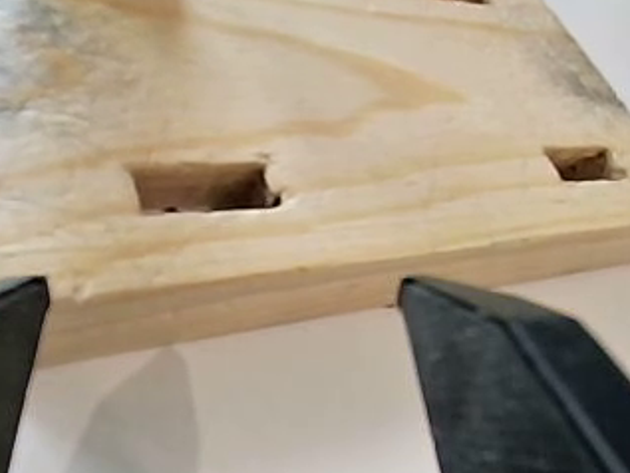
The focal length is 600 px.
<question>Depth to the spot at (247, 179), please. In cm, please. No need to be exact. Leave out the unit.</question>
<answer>15</answer>
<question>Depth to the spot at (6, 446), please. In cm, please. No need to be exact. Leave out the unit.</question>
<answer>8</answer>
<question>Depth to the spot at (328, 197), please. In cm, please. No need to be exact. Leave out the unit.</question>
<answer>15</answer>
